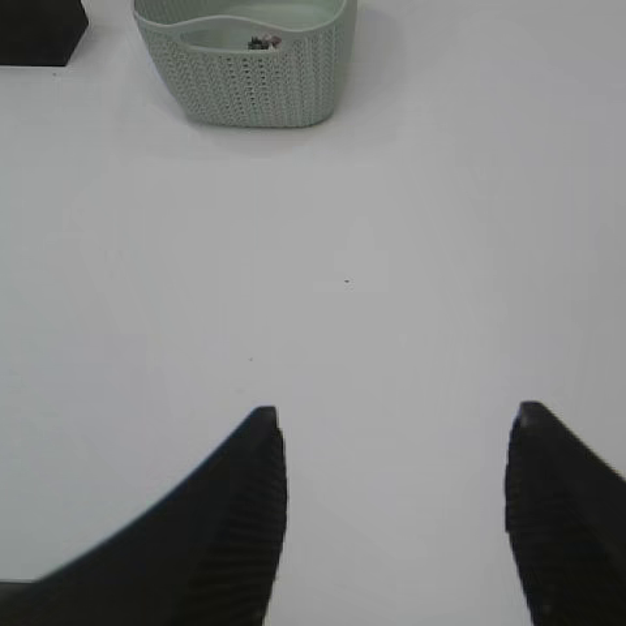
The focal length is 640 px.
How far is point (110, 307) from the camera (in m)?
0.401
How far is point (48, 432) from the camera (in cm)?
35.0
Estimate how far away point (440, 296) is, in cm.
41.2
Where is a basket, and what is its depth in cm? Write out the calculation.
Pixel: (248, 58)
Edge pixels: (154, 64), (347, 64)
Size in pixels = 347 − 154 = 193 px
Actual size ≈ 13.7 cm
Depth = focal length × actual size / size in pixels = 640 × 13.7 / 193 = 45.4 cm
